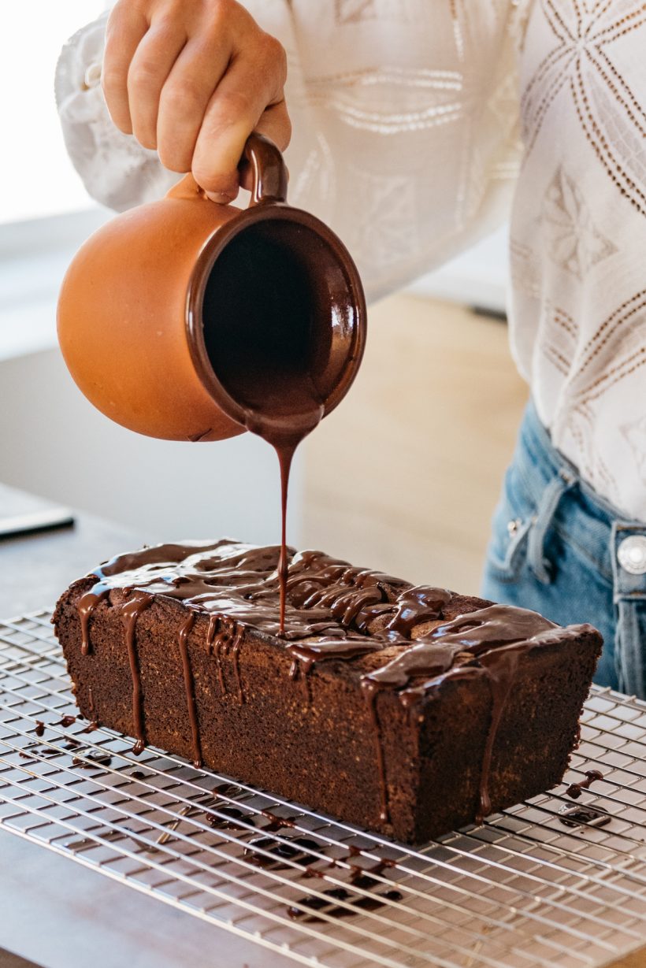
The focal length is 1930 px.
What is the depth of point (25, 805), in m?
0.776
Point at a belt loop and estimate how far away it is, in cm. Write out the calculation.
Pixel: (545, 522)
Edge pixels: (534, 573), (561, 468)
Size in the image = √((561 - 534)² + (573 - 468)²) = 108 px
True size ≈ 5.4 cm
Depth = focal length × true size / size in the image = 1930 × 5.4 / 108 = 96.5 cm
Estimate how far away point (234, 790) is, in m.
0.808
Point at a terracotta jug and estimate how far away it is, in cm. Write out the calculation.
Pixel: (209, 309)
Edge pixels: (64, 352), (354, 268)
Size in the image = √((354 - 64)² + (352 - 268)²) = 302 px
True size ≈ 12.0 cm
Depth = focal length × true size / size in the image = 1930 × 12.0 / 302 = 76.7 cm
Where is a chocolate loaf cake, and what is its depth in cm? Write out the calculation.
Pixel: (328, 684)
Edge pixels: (57, 625), (577, 734)
Size in the image = √((577 - 57)² + (734 - 625)²) = 531 px
True size ≈ 22.0 cm
Depth = focal length × true size / size in the image = 1930 × 22.0 / 531 = 80.0 cm
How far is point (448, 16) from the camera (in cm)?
94.1
